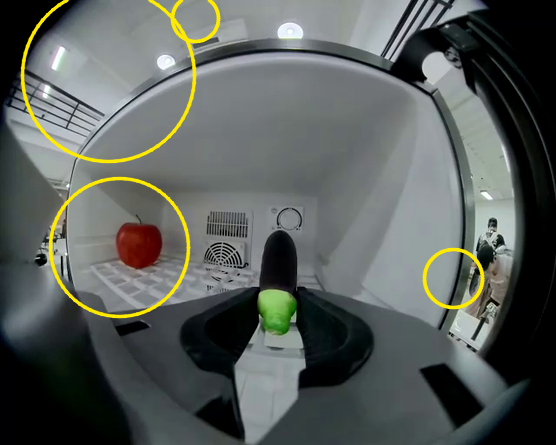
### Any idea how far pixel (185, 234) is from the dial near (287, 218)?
about 22.1 centimetres

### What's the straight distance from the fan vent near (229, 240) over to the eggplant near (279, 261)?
about 16.6 centimetres

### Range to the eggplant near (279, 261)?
about 10.3 centimetres

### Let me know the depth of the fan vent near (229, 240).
about 24.0 centimetres

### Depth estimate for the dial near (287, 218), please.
about 23.2 centimetres

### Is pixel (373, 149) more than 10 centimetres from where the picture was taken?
no

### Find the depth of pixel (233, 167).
about 14.1 centimetres

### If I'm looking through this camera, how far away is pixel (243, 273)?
about 21.3 centimetres

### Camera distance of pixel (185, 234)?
about 24.9 centimetres

